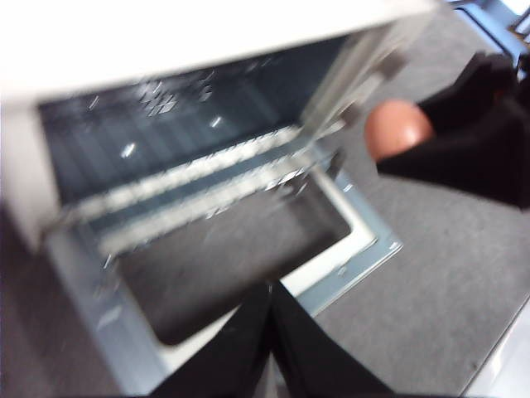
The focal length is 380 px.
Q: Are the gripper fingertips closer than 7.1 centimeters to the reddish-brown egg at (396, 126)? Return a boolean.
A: false
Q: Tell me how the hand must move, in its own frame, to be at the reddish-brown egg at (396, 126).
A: right by 7.5 centimeters; up by 3.2 centimeters; forward by 12.7 centimeters
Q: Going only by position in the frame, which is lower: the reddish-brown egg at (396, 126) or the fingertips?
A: the fingertips
